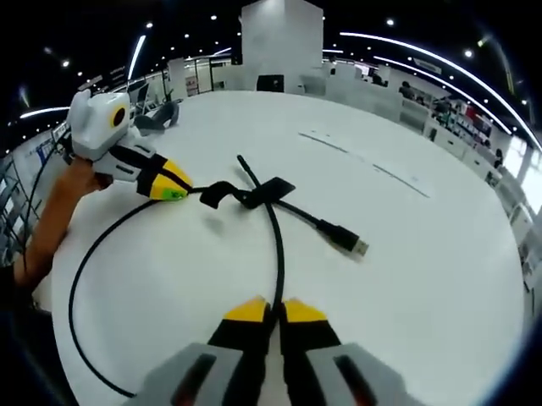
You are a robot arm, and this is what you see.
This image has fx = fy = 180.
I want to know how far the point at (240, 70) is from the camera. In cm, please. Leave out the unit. 238
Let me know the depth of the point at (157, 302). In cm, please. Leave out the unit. 11
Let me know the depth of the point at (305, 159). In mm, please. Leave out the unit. 265
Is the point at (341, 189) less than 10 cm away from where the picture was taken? no
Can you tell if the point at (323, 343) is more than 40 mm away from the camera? yes
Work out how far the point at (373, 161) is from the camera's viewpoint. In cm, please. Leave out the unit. 28
